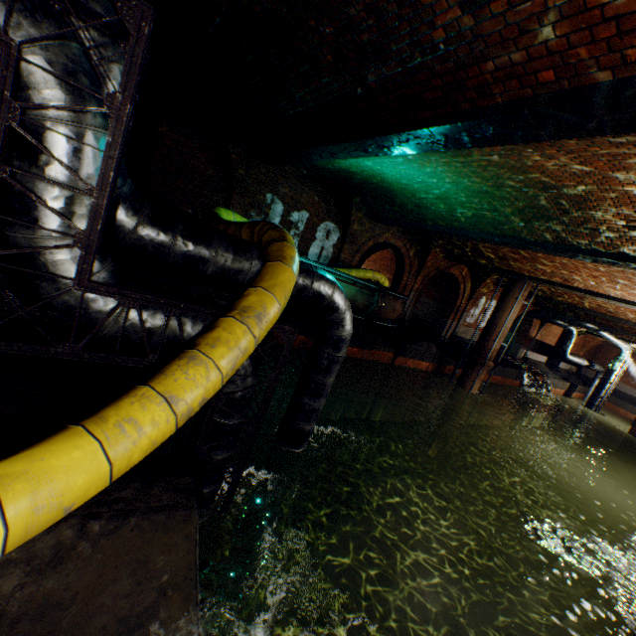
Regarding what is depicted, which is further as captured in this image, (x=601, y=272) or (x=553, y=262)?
(x=553, y=262)

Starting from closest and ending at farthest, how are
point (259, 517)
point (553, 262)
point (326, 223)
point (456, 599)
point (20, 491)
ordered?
point (20, 491), point (259, 517), point (456, 599), point (553, 262), point (326, 223)

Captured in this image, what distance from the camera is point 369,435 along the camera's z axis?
14953 millimetres

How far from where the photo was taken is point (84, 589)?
5.93 feet

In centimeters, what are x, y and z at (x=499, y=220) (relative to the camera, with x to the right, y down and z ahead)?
(431, -233, 755)

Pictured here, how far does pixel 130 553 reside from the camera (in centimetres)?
201

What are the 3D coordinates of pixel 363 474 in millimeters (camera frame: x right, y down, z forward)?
(1814, 6279, 12758)

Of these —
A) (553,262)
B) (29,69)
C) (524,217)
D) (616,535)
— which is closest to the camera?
(29,69)

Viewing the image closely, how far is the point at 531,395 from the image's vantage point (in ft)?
77.5

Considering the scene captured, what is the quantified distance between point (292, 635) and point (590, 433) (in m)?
36.2

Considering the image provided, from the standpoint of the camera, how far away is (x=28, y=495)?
1450 millimetres

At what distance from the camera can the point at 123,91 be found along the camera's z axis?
226cm

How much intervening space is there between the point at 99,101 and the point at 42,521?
2.77 meters

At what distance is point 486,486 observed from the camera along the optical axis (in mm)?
15898

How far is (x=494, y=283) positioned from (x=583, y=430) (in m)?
16.8

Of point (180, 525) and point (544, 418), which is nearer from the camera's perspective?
point (180, 525)

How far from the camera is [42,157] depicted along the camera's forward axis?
224 cm

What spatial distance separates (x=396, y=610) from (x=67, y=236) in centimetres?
1057

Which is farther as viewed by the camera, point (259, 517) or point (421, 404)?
point (421, 404)

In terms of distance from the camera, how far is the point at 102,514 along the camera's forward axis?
2.07 m

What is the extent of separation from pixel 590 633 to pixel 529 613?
5.23ft

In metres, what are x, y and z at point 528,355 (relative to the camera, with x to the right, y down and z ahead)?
(17.19, 3.05, 26.02)

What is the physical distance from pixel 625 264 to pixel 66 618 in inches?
355
